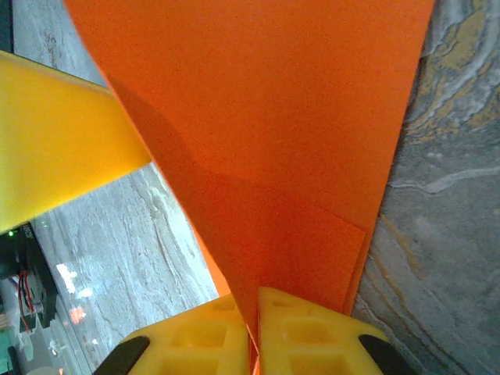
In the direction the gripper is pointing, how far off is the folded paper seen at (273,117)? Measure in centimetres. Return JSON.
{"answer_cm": 1.2}
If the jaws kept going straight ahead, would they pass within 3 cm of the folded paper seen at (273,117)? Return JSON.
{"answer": false}
